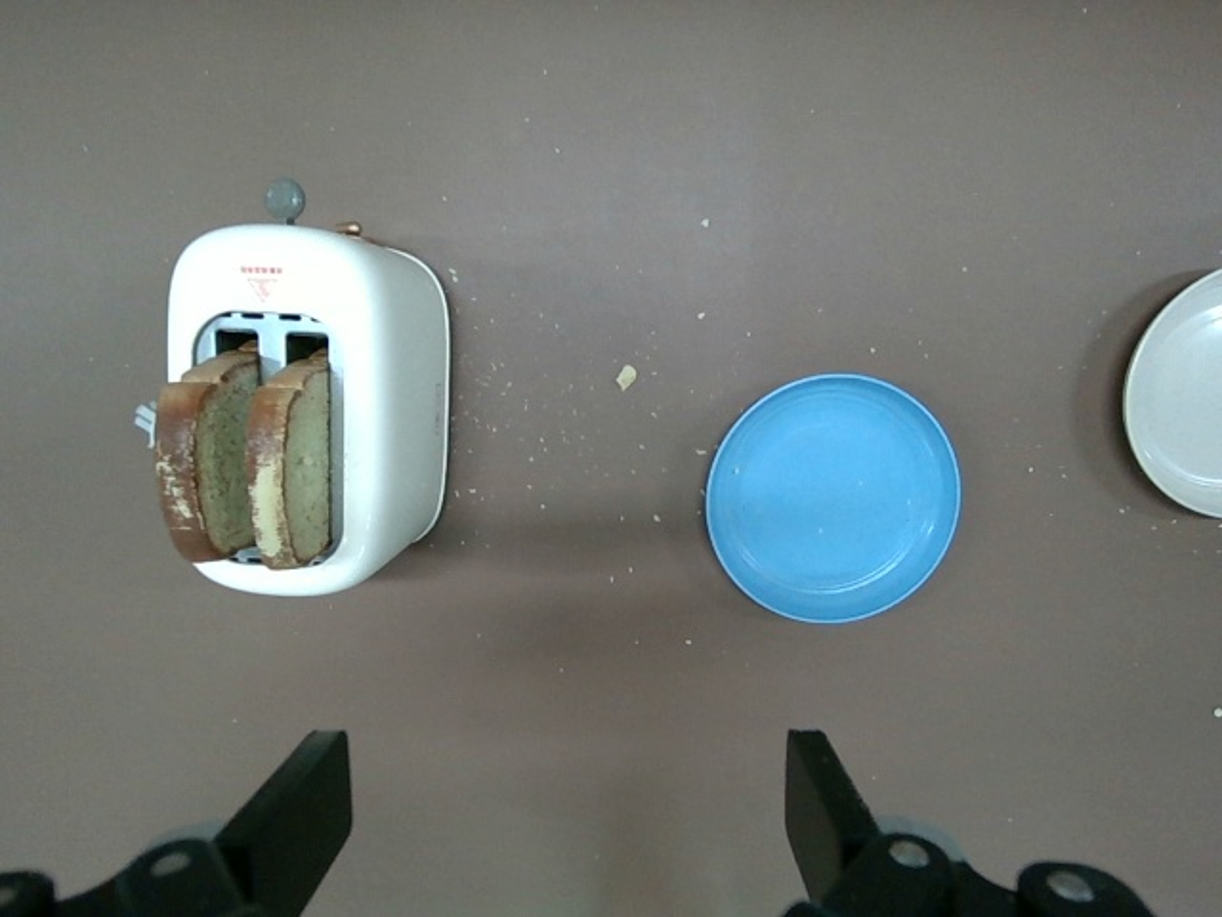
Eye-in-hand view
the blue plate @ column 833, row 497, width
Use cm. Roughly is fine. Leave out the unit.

20

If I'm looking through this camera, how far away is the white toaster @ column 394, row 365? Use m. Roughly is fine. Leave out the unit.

0.45

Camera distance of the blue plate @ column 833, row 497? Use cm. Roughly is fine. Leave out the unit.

59

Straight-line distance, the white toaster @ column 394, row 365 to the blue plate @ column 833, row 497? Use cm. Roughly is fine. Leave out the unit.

35

